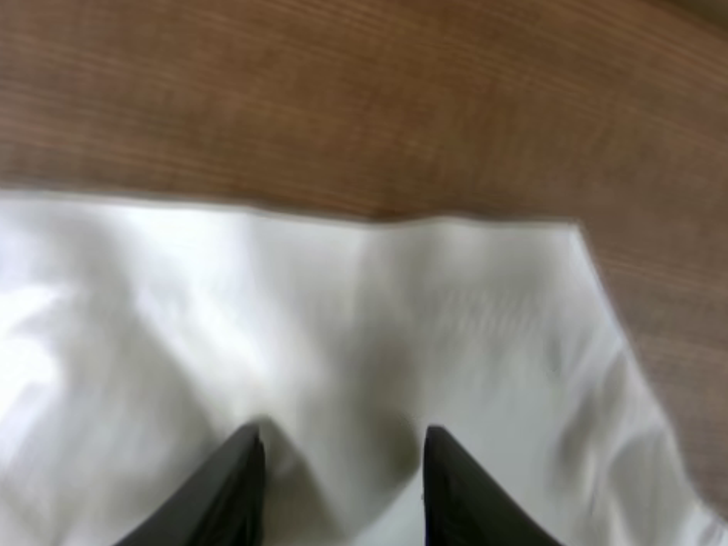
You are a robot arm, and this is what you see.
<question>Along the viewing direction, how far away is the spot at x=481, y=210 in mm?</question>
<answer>120 millimetres</answer>
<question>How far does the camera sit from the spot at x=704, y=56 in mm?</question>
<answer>150 millimetres</answer>
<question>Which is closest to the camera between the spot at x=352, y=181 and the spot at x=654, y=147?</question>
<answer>The spot at x=352, y=181</answer>
